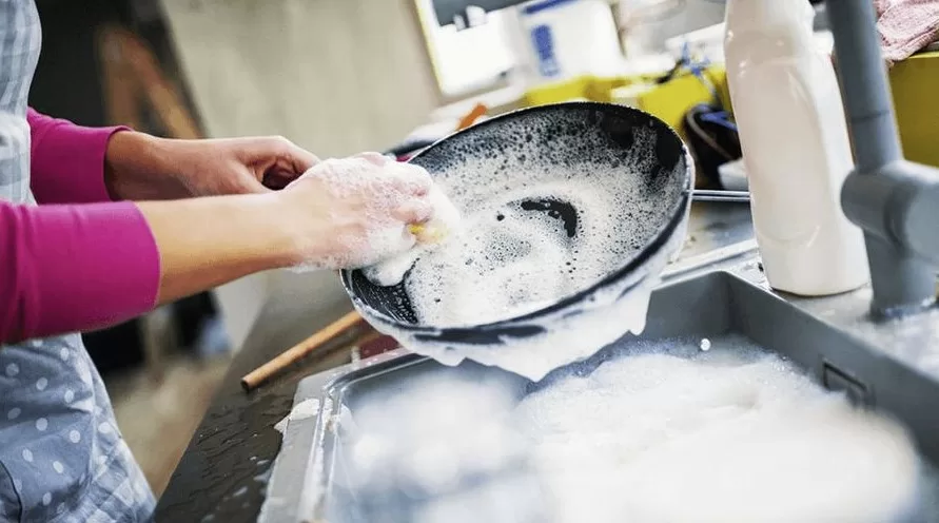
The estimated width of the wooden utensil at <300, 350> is 1.6 centimetres.
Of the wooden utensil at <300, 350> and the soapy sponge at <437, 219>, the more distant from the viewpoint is the wooden utensil.
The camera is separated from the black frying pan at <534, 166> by 99.5 centimetres.
